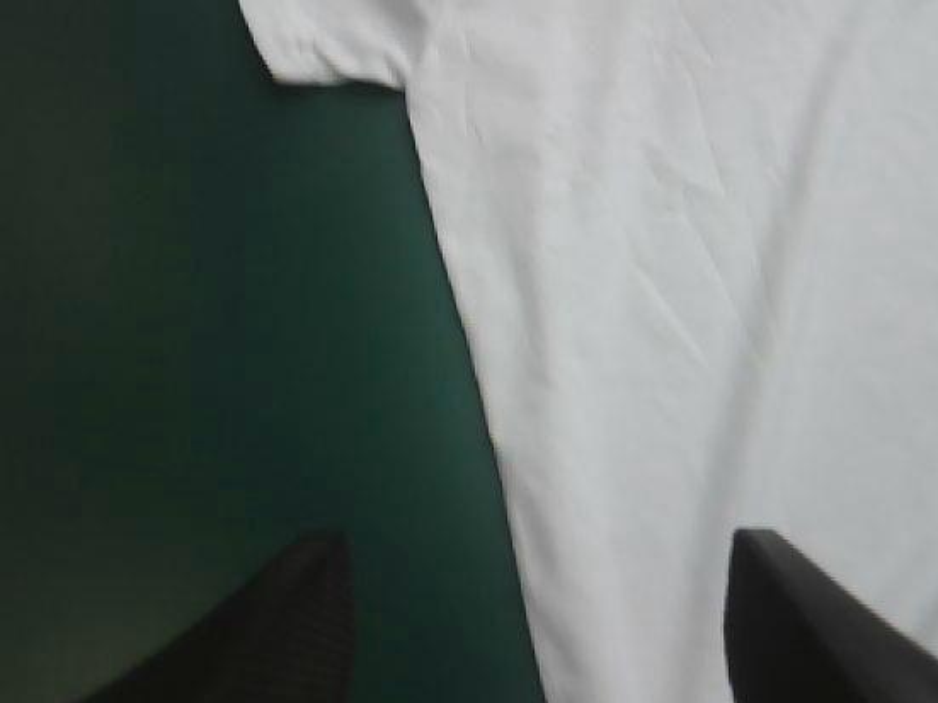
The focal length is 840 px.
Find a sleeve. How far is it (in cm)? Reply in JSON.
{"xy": [312, 41], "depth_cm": 36.8}
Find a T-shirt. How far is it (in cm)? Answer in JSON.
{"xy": [766, 242], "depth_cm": 35.5}
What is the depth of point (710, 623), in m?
0.31
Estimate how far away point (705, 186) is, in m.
0.36
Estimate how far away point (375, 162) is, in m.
0.36
